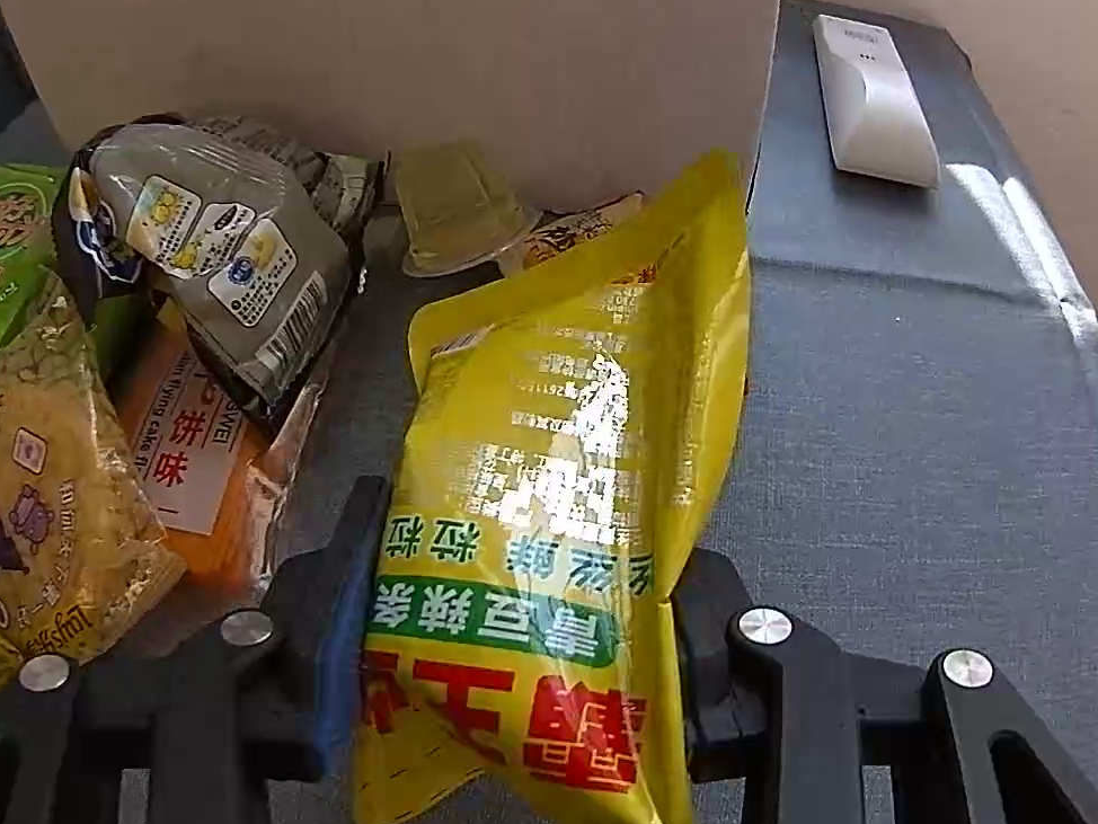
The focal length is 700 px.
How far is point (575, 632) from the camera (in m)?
0.08
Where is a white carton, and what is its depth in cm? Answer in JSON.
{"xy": [398, 14], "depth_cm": 19.2}
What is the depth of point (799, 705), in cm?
6.3
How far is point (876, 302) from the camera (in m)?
0.20
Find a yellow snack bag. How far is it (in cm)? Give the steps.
Pixel: (569, 441)
Edges: (387, 507), (703, 530)
Apparent size = sqrt((703 - 387)**2 + (530 - 507)**2) = 317 px
True size ~ 4.6 cm
Depth = focal length * true size / apparent size = 700 * 4.6 / 317 = 10.2 cm
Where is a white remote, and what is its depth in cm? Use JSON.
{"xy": [868, 96], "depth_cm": 24.3}
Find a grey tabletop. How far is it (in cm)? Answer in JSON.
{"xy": [905, 419], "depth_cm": 17.5}
